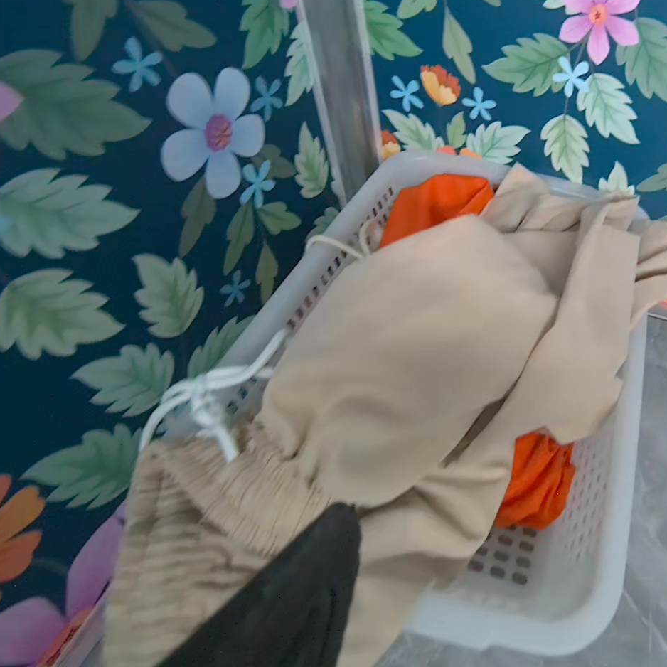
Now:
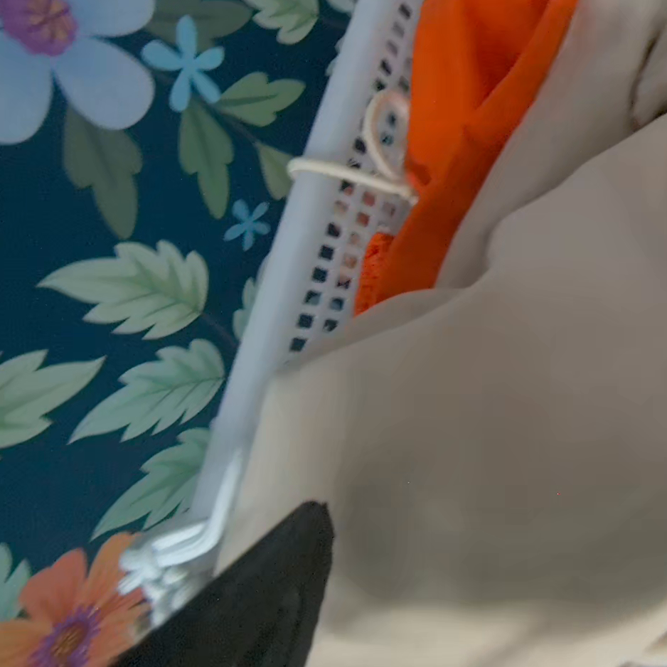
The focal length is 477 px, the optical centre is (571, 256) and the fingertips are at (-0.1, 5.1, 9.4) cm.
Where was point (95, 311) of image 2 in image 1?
[140, 292]
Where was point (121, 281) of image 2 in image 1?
[162, 280]
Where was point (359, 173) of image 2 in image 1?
[352, 249]
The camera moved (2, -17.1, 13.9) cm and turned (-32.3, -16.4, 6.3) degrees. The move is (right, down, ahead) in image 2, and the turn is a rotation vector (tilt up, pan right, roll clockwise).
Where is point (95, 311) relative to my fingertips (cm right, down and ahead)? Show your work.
Match in image 1: (140, 292)
Lens distortion: small
With the camera's turn undone = (140, 292) rotated by (32.3, 16.4, -6.3) degrees = (309, 61)
Disparity in y = 61 - 311 = -250 px
Pixels from centre = 61 - 256 = -195 px
Depth = (focal length * move down - pixels from centre * move ahead) / disparity = (477 * (-17.1) - (-195) * 13.9) / (-250) = (-8156.7 - (-2710.5)) / (-250) = -5446.2 / (-250) = 21.8 cm
Right of the camera ~ -21.7 cm
Down from the camera ~ 2.3 cm
Offset = (right, down, depth) - fingertips = (-21.7, 2.3, 21.8) - (-0.1, 5.1, 9.4) = (-21.6, -2.8, 12.4) cm
Would closing now pinch that exact spot? no
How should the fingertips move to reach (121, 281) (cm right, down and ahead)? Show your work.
Match in image 1: (162, 280)
Lens distortion: small
With the camera's turn undone = (162, 280) rotated by (32.3, 16.4, -6.3) degrees = (320, 46)
Disparity in y = 46 - 281 = -235 px
Pixels from centre = 46 - 256 = -210 px
Depth = (focal length * move down - pixels from centre * move ahead) / disparity = (477 * (-17.1) - (-210) * 13.9) / (-235) = (-8156.7 - (-2919)) / (-235) = -5237.7 / (-235) = 22.3 cm
Right of the camera ~ -21.0 cm
Down from the camera ~ 1.0 cm
Offset = (right, down, depth) - fingertips = (-21.0, 1.0, 22.3) - (-0.1, 5.1, 9.4) = (-20.9, -4.1, 12.9) cm
Would closing now pinch that exact spot? no
